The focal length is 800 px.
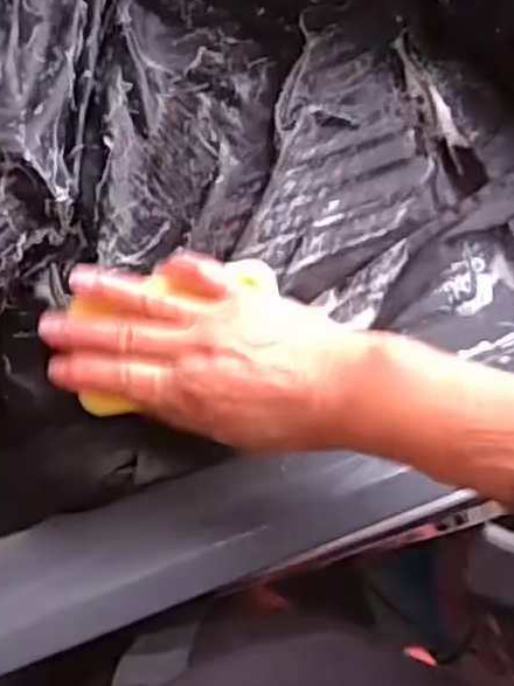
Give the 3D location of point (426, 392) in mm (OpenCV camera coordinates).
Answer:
(77, 20, 402)

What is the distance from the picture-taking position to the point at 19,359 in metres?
0.456

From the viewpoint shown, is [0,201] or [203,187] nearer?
[0,201]

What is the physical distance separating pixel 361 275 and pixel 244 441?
0.436ft

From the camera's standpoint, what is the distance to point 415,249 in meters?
0.500

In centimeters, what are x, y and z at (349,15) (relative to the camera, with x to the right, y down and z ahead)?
(6.0, -21.9, 52.4)

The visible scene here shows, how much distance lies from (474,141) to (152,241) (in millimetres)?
215

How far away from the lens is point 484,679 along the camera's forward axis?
691 mm

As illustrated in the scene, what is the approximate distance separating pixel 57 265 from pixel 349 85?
22.3cm

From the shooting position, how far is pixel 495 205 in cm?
51.6

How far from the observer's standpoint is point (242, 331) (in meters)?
0.428

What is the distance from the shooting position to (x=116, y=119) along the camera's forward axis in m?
0.481

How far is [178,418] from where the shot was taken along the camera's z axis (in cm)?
42.7

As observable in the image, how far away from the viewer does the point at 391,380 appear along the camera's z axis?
40.9 centimetres

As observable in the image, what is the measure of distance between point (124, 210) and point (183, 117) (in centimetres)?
7.5

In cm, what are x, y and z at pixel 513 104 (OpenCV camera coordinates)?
(16.1, -15.6, 53.1)

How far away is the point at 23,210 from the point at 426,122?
10.49 inches

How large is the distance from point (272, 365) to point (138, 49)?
0.741ft

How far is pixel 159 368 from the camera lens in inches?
16.54
